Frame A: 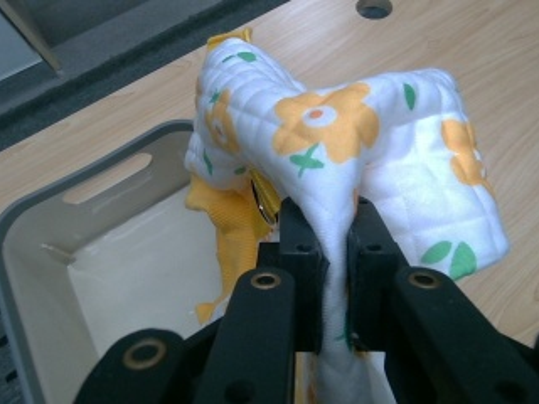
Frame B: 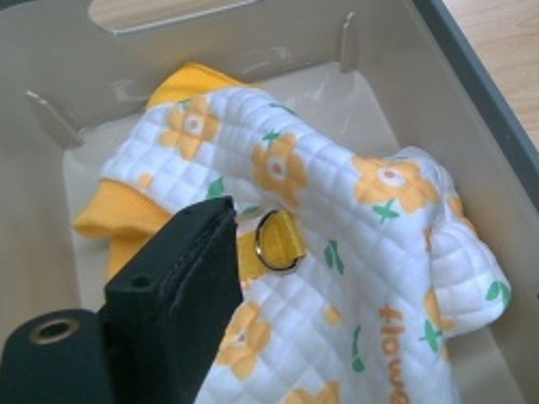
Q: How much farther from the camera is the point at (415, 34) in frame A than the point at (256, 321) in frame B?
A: 0.279 metres.
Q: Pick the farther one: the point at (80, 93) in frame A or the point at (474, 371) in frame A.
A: The point at (80, 93) in frame A.
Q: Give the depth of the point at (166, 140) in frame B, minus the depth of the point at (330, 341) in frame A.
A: 0.137 metres.
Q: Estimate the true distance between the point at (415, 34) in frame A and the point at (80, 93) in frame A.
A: 1.209 metres.
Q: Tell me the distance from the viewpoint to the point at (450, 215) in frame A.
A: 0.104 metres.
